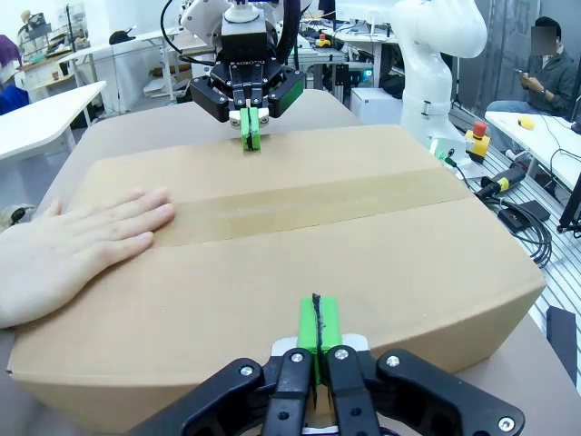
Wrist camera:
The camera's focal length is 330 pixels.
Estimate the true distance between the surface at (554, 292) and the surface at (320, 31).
Around 2.433 m.
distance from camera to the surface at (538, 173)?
Somewhere near 0.982 m.
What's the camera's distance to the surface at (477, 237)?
Somewhere near 0.197 m.
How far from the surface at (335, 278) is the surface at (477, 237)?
Looks like 0.104 m.
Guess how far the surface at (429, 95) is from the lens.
The camera is 0.631 m from the surface at (429, 95).
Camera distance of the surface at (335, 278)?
It's roughly 0.184 m from the lens.
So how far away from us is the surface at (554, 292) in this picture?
Around 0.449 m.
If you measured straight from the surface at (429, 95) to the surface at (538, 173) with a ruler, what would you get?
I'd say 0.744 m.
